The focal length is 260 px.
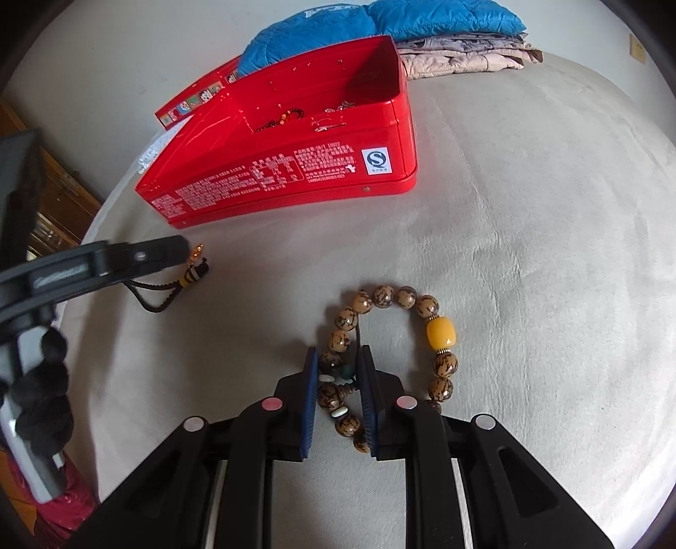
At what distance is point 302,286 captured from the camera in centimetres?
15.1

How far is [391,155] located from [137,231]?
345 millimetres

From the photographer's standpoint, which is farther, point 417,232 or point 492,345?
point 417,232

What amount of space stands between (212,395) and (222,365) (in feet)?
0.07

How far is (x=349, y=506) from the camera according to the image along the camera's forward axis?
9.1 cm

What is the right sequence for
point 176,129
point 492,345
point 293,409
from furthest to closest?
1. point 176,129
2. point 492,345
3. point 293,409

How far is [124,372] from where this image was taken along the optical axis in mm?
174

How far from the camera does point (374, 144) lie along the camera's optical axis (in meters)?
0.13

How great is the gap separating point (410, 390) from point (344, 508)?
0.226 ft

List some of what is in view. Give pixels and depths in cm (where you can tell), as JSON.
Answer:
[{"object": "wooden bead bracelet", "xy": [382, 295]}, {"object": "tin", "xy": [275, 186], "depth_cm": 16.9}, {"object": "cord", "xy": [190, 278]}]

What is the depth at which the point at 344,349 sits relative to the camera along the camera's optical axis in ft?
0.41

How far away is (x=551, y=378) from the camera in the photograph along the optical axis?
0.285 feet

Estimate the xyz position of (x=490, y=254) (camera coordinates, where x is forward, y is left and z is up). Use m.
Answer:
(0.124, -0.084, 0.018)

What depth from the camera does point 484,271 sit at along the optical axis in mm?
121

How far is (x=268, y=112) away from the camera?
0.996 ft

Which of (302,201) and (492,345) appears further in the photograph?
(302,201)

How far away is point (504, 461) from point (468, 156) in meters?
0.19

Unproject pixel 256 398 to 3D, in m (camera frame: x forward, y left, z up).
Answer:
(0.129, 0.045, -0.061)
